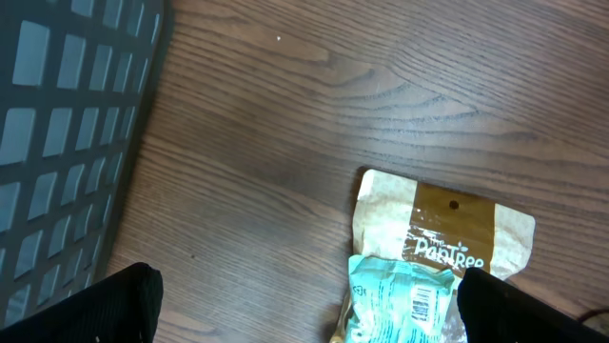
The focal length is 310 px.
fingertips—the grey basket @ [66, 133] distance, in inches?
6.0 in.

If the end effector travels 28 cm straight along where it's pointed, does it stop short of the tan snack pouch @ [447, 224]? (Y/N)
N

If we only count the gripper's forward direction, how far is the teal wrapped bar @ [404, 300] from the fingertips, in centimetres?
Close to 9.7 cm.

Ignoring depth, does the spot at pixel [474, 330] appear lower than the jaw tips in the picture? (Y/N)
Y.

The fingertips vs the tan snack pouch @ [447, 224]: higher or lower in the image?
The fingertips are lower in the image.

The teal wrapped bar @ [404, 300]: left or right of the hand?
Going by the photo, right.

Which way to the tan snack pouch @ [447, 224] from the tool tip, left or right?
From what I can see, right.

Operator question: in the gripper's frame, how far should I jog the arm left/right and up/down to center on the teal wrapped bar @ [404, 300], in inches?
Move 3.0 in to the right and 4.7 in down.

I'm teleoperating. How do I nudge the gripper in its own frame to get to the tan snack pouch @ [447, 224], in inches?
The fingertips will meet the tan snack pouch @ [447, 224] after a gripper-frame move of 4.4 in to the right, 2.8 in down and 5.1 in forward.

